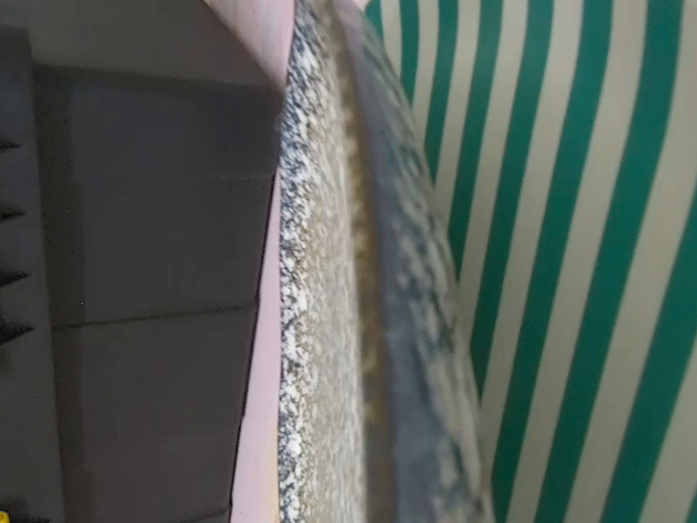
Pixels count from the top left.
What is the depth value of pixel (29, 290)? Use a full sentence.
Along the camera's viewing axis, pixel (29, 290) is 28.2 centimetres out.
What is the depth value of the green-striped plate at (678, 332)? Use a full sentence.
Along the camera's viewing axis, the green-striped plate at (678, 332) is 12.6 centimetres out.
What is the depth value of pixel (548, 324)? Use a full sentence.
Along the camera's viewing axis, pixel (548, 324) is 16.1 centimetres out.
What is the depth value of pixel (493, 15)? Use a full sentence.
Along the camera's viewing axis, pixel (493, 15) is 16.9 centimetres out.
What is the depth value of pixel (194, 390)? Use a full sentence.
Along the camera's viewing axis, pixel (194, 390) is 37.8 centimetres out.
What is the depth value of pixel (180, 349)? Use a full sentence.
Along the camera's viewing axis, pixel (180, 349) is 35.6 centimetres out.
